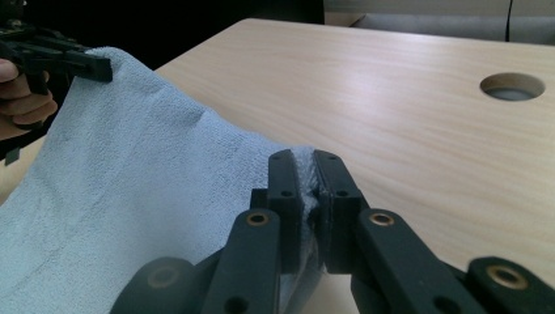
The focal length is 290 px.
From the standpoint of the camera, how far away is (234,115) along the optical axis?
1.235ft

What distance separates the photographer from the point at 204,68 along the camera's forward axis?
0.518m

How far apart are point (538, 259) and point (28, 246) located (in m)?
0.393

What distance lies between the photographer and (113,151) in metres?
0.274

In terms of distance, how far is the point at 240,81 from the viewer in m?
0.441

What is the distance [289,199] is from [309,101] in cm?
28.9

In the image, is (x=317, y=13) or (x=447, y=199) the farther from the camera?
(x=317, y=13)

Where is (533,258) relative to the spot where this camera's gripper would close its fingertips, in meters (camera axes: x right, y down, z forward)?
(0.145, 0.055, 0.058)

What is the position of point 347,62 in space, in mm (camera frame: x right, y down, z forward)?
(98, -132, 396)

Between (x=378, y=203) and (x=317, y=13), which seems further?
(x=317, y=13)

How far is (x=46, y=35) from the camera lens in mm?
303

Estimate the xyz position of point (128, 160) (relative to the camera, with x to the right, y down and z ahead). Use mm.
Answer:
(-140, 3, 267)

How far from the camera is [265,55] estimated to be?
0.486 metres

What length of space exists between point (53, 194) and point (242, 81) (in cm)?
27.9

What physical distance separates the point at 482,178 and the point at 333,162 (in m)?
0.182

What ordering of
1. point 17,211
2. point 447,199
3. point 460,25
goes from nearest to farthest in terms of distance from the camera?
point 447,199, point 17,211, point 460,25

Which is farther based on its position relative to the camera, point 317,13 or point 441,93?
point 317,13

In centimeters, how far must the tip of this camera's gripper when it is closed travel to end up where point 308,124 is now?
21.3

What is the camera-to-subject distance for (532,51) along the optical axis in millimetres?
306

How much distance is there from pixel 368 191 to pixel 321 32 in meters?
0.357

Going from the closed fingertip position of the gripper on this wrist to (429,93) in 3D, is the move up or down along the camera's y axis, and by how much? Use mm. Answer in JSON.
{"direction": "up", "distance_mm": 74}

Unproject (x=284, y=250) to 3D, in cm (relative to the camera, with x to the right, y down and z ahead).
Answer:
(0.2, 2.6, 7.8)

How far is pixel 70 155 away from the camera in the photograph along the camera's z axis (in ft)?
0.951

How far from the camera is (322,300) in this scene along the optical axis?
7.35 inches

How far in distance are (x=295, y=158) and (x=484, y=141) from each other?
0.215 meters

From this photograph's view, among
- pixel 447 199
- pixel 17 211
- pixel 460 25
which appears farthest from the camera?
pixel 460 25

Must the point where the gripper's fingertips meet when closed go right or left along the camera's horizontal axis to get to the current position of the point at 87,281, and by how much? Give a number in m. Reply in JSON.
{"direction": "left", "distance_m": 0.159}
